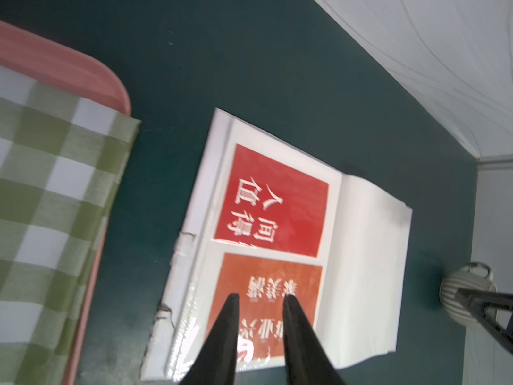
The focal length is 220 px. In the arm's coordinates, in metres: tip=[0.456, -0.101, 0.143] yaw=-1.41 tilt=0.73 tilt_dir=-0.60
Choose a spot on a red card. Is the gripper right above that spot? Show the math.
Red card: at (274, 202)
Going straight down, the gripper lands at: (195, 251)
Gap right in the picture ≈ 0.087 m
Gap up in the picture ≈ 0.041 m
Picture right, in the arm's axes = (cos(yaw), sin(yaw)) = (cos(-1.41), sin(-1.41)) = (0.160, -0.987)
Picture up, in the arm's axes = (-sin(yaw), cos(yaw)) = (0.987, 0.160)
Move = gap right × picture right + gap up × picture up = 0.087 × (0.160, -0.987) + 0.041 × (0.987, 0.160) = (0.054, -0.079) m
New position = tip + move = (0.456, -0.101) + (0.054, -0.079) = (0.510, -0.180) m
Distance to move = √(0.054² + (-0.079)²) = 0.096 m
Lined up (within 0.02 m)? 0.096 ≥ 0.02, so no
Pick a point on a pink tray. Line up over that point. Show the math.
Pink tray: at (57, 67)
Going straight down, the gripper lands at: (195, 251)
Gap right in the picture ≈ -0.098 m
Gap up in the picture ≈ 0.135 m
Picture right, in the arm's axes = (cos(yaw), sin(yaw)) = (cos(-1.41), sin(-1.41)) = (0.160, -0.987)
Picture up, in the arm's axes = (-sin(yaw), cos(yaw)) = (0.987, 0.160)
Move = gap right × picture right + gap up × picture up = -0.098 × (0.160, -0.987) + 0.135 × (0.987, 0.160) = (0.118, 0.118) m
New position = tip + move = (0.456, -0.101) + (0.118, 0.118) = (0.574, 0.017) m
Distance to move = √(0.118² + 0.118²) = 0.167 m
Already lined up (within 0.02 m)? 0.167 ≥ 0.02, so no
